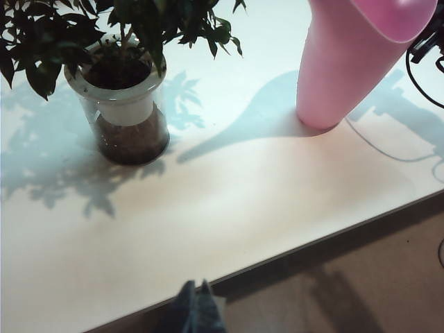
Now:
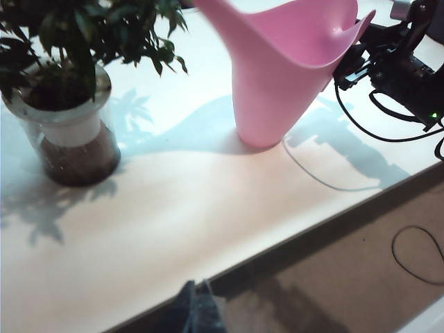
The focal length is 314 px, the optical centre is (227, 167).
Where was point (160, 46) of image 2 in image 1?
[217, 26]
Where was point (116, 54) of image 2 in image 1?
[178, 31]
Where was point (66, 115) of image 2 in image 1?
[123, 94]
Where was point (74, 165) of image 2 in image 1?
[127, 144]
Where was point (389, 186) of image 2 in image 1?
out of view
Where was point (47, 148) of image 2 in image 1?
[103, 126]
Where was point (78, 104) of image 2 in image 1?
[134, 83]
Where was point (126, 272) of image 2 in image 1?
[171, 251]
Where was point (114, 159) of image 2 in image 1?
[163, 140]
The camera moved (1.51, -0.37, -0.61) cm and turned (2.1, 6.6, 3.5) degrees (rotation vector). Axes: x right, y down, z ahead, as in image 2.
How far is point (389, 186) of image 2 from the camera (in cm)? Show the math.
Same point in image 1: out of view, so can't triangulate
Depth by eye ≈ 52.5 cm
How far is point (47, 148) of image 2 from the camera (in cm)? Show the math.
Same point in image 1: (103, 126)
Lens distortion: small
With the camera's turn undone = (103, 126) rotated by (-2.1, -6.6, -3.5) degrees = (57, 145)
Shift in x = 57 − 47 = 10 px
Pixels from centre = 57 − 227 = -170 px
Depth = (focal length × move right − pixels from centre × move ahead) ÷ shift = (314 × 1.51 − (-170) × (-0.61)) ÷ 10 = (474.14 − 103.7) ÷ 10 = 370.44 ÷ 10 = 37.0 cm
